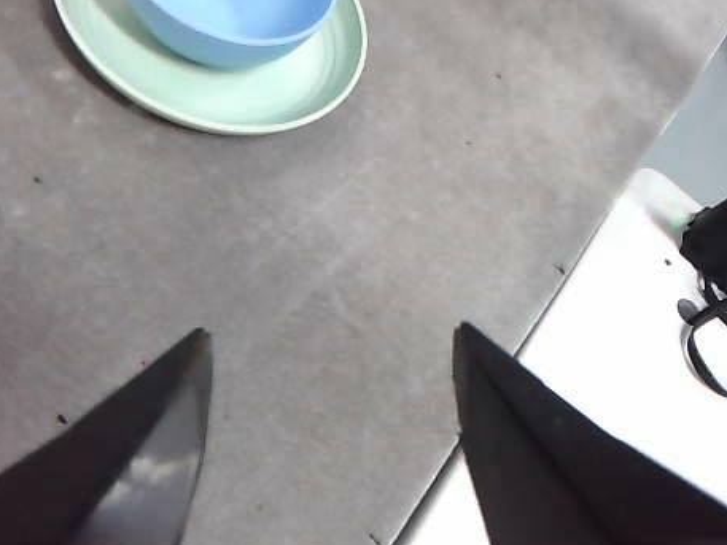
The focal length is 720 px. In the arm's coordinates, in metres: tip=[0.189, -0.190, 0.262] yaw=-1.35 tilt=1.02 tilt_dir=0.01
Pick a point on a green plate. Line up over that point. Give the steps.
Green plate: at (288, 92)
Spot straight below the gripper: below the image
Error right in the image: about 0.044 m
Error up in the image: about 0.268 m
Image right, in the arm's axes = (cos(yaw), sin(yaw)) = (cos(-1.35), sin(-1.35)) = (0.219, -0.976)
Image up, in the arm's axes = (-sin(yaw), cos(yaw)) = (0.976, 0.219)
Move = error right * image right + error up * image up = 0.044 * (0.219, -0.976) + 0.268 * (0.976, 0.219) = (0.271, 0.016) m
Target = tip + move = (0.189, -0.190) + (0.271, 0.016) = (0.460, -0.174) m
Distance to move = sqrt(0.271^2 + 0.016^2) = 0.271 m
Lined up before moving (within 0.02 m)? 0.271 >= 0.02, so no
